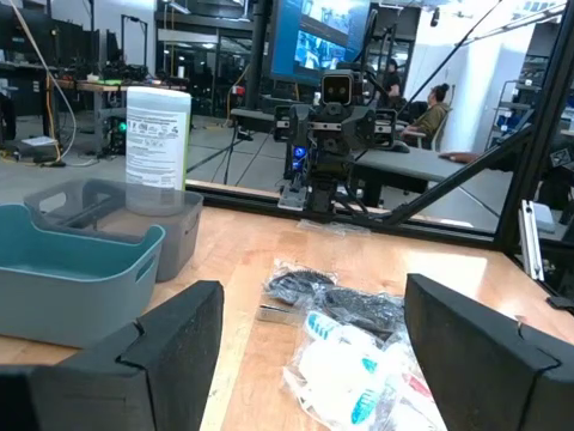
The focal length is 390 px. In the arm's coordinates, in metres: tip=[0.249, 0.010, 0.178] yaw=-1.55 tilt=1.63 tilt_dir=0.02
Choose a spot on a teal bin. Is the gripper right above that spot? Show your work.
Teal bin: pixel (25, 281)
Going straight down, the gripper lands: below the picture
Gap right in the picture ≈ -0.200 m
Gap up in the picture ≈ 0.180 m
Picture right, in the arm's axes = (cos(yaw), sin(yaw)) = (cos(-1.55), sin(-1.55)) = (0.021, -1.000)
Picture up, in the arm's axes = (-sin(yaw), cos(yaw)) = (1.000, 0.021)
Move = gap right × picture right + gap up × picture up = -0.200 × (0.021, -1.000) + 0.180 × (1.000, 0.021) = (0.176, 0.204) m
Target = tip + move = (0.249, 0.010) + (0.176, 0.204) = (0.425, 0.214) m
Length of the move = √(0.176² + 0.204²) = 0.269 m
Lined up (within 0.02 m)? 0.269 ≥ 0.02, so no
